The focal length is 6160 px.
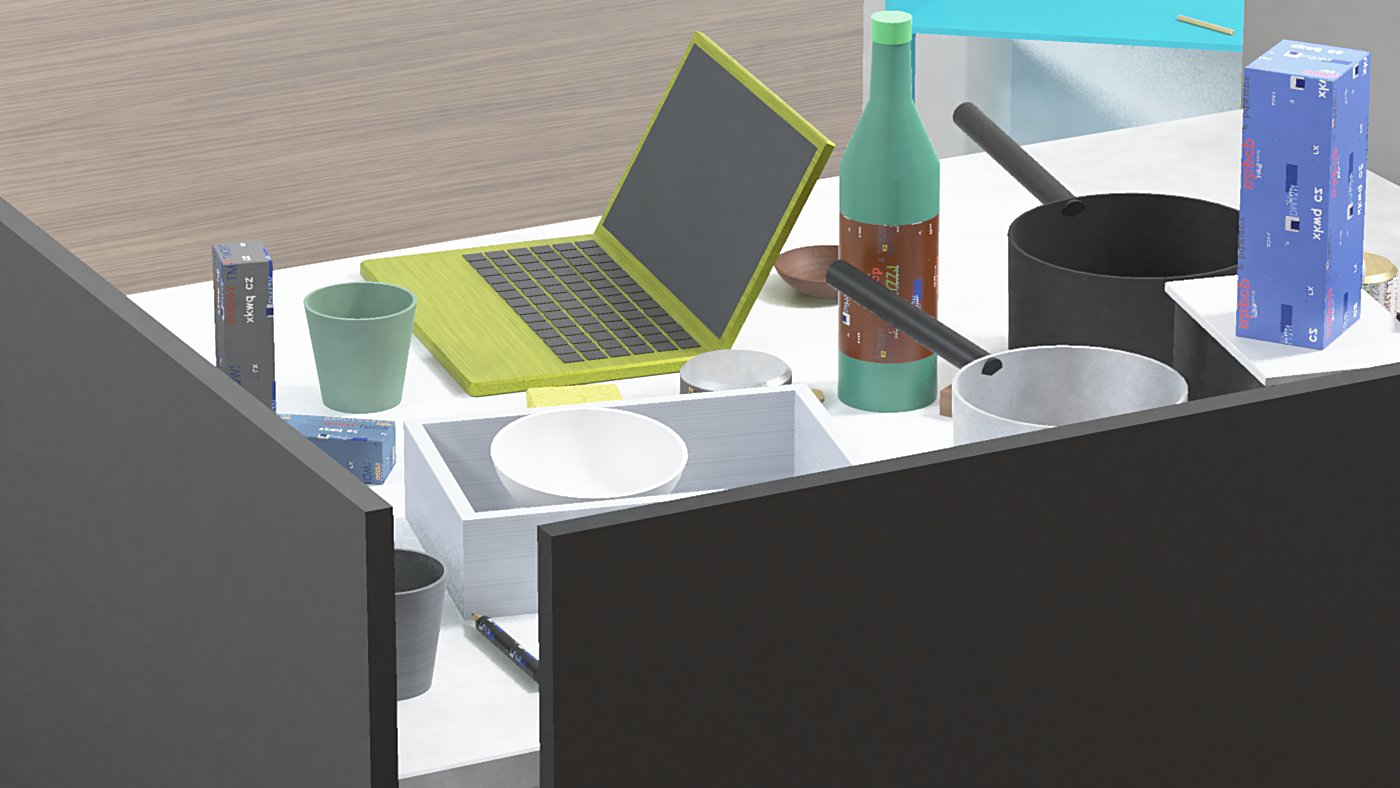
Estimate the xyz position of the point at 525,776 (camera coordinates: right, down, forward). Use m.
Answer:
(-0.115, 0.253, 4.077)

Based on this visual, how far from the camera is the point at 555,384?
4.703m

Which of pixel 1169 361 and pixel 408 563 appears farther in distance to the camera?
pixel 1169 361

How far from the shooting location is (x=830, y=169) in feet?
25.727

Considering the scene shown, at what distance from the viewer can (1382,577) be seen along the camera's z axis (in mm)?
4027

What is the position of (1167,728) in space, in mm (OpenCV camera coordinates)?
(302, 216, 3984)

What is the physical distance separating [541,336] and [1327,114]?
29.39 inches

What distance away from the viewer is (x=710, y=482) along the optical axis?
4.498 metres

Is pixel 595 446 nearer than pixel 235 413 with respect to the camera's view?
No

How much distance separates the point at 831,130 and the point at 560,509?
375.4 centimetres

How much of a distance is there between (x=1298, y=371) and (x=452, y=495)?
60.0 cm

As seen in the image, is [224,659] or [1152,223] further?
[1152,223]

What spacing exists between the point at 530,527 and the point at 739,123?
67.5cm

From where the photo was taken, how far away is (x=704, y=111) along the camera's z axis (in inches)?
193.32

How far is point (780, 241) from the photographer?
4.726 meters

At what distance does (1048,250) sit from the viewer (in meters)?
4.768

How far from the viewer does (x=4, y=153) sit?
7.901 meters

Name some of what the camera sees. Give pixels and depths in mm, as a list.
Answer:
- bowl (587, 457): 4422 mm
- cup (360, 343): 4623 mm
